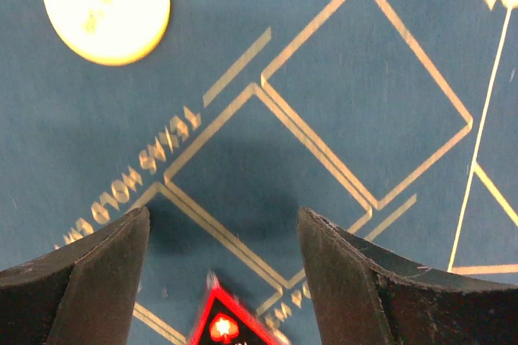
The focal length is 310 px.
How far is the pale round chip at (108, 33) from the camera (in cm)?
12.2
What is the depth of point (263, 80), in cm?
13.7
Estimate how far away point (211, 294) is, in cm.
15.8
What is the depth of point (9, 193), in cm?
14.3
